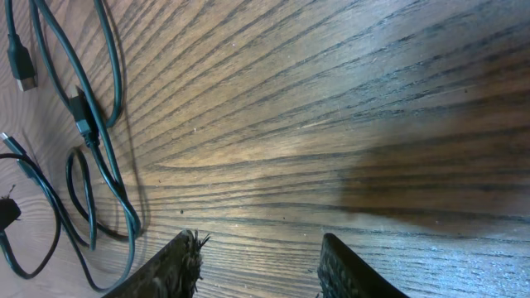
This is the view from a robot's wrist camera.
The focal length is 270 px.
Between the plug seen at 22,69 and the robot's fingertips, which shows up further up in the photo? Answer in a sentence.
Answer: In the photo, the plug seen at 22,69 appears further up.
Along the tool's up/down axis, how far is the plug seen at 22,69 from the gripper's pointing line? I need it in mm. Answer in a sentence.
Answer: The plug seen at 22,69 is 37 millimetres up.
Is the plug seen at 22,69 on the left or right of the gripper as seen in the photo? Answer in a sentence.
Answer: I'm going with left.
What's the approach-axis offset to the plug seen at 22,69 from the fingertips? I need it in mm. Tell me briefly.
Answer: Close to 161 millimetres.
